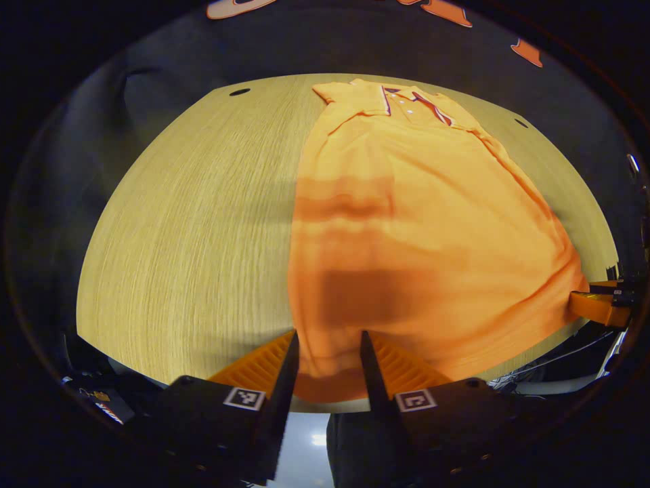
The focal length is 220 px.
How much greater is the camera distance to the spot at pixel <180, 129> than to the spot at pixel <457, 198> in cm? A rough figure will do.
13
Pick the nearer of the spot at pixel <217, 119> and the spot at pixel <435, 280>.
spot at pixel <435, 280>
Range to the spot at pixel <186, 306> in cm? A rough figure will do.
15
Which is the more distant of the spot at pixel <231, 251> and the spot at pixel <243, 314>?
spot at pixel <231, 251>
